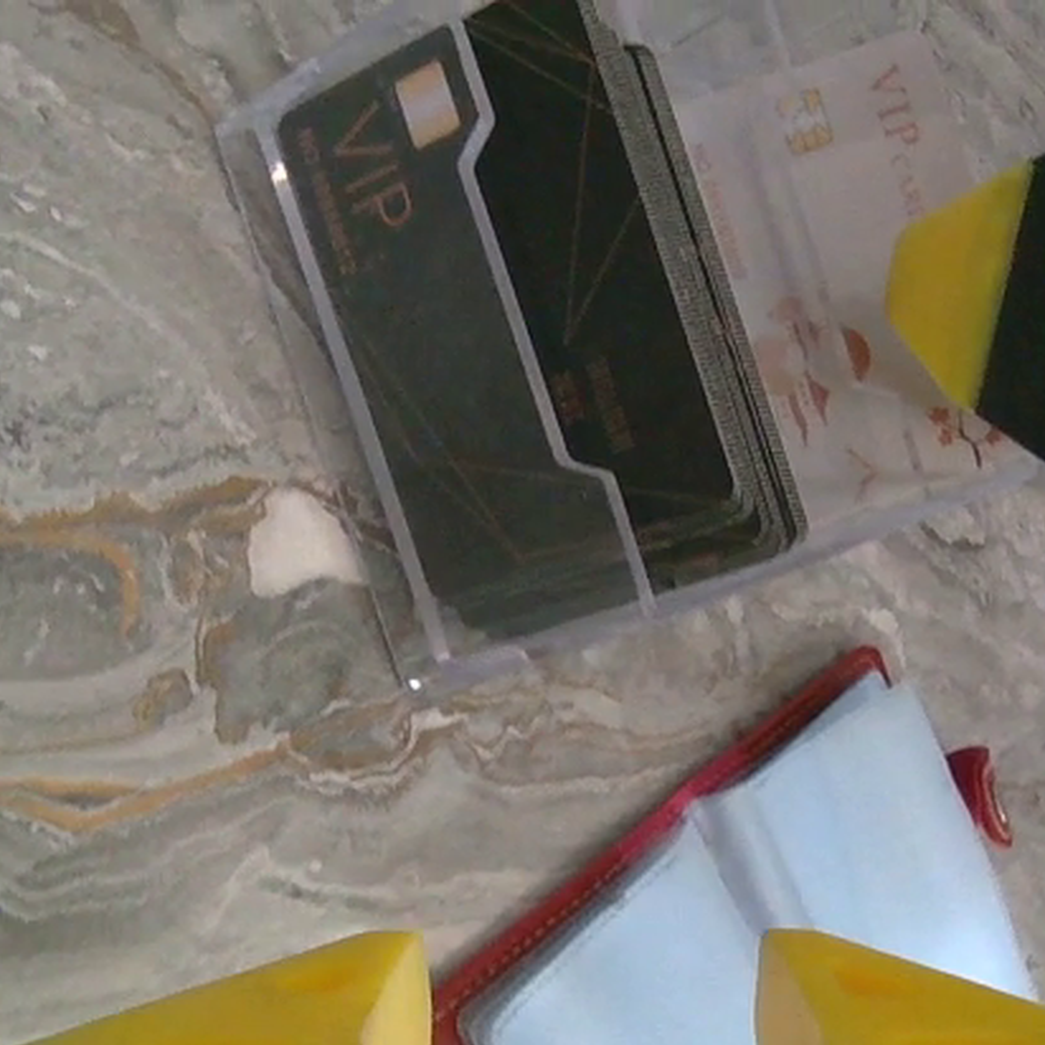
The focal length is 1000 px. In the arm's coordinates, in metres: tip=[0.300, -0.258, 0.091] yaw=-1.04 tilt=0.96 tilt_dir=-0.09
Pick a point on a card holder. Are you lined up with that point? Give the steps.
Card holder: at (871, 866)
Going straight down, the gripper lands at: (268, 951)
Offset right in the picture ~ 0.127 m
Offset up in the picture ~ 0.015 m
Picture right, in the arm's axes = (cos(yaw), sin(yaw)) = (cos(-1.04), sin(-1.04)) = (0.506, -0.862)
Picture up, in the arm's axes = (-sin(yaw), cos(yaw)) = (0.862, 0.506)
Move = offset right * picture right + offset up * picture up = 0.127 * (0.506, -0.862) + 0.015 * (0.862, 0.506) = (0.077, -0.102) m
Goal = tip + move = (0.300, -0.258) + (0.077, -0.102) = (0.377, -0.360) m
Distance to move = sqrt(0.077**2 + (-0.102)**2) = 0.128 m
Lined up (within 0.02 m)? 0.128 >= 0.02, so no
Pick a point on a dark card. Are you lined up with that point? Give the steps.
Dark card: at (544, 333)
Going straight down, the gripper lands at: (268, 951)
Offset right in the picture ~ 0.018 m
Offset up in the picture ~ 0.092 m
Picture right, in the arm's axes = (cos(yaw), sin(yaw)) = (cos(-1.04), sin(-1.04)) = (0.506, -0.862)
Picture up, in the arm's axes = (-sin(yaw), cos(yaw)) = (0.862, 0.506)
Move = offset right * picture right + offset up * picture up = 0.018 * (0.506, -0.862) + 0.092 * (0.862, 0.506) = (0.088, 0.031) m
Goal = tip + move = (0.300, -0.258) + (0.088, 0.031) = (0.388, -0.227) m
Distance to move = sqrt(0.088**2 + 0.031**2) = 0.093 m
Lined up (within 0.02 m)? 0.093 >= 0.02, so no
